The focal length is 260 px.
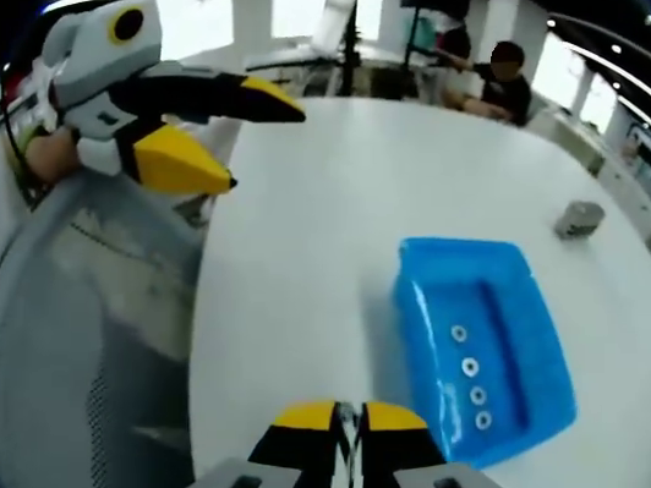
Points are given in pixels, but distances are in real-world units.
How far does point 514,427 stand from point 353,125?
52.7 cm

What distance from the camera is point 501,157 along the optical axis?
457 mm

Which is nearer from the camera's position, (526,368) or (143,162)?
(143,162)

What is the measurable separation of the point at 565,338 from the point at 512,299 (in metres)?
0.108

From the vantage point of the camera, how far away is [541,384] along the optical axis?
12.9 cm

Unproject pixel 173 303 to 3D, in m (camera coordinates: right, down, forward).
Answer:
(-0.143, 0.051, 0.207)

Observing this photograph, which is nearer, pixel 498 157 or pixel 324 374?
pixel 324 374

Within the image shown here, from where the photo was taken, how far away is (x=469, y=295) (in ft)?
0.710

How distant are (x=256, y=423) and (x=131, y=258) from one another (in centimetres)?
16.4

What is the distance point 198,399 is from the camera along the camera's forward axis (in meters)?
0.154

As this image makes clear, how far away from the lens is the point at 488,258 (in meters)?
0.202

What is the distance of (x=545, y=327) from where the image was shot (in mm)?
143

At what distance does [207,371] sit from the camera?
0.557 feet

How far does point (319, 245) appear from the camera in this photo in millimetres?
258

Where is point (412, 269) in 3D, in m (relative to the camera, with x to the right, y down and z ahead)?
(0.062, 0.018, 0.175)

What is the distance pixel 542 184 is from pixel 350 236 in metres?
0.480

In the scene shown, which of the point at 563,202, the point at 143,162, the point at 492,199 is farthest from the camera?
the point at 563,202

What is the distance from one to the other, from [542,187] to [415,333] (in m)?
0.492

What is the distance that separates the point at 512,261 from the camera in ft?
0.632

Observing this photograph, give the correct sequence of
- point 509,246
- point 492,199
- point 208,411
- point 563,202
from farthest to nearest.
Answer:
point 563,202
point 492,199
point 509,246
point 208,411

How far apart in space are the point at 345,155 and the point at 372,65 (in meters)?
1.711

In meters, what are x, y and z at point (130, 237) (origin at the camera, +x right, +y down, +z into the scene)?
(-0.168, -0.011, 0.177)

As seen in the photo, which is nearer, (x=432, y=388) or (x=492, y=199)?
(x=432, y=388)
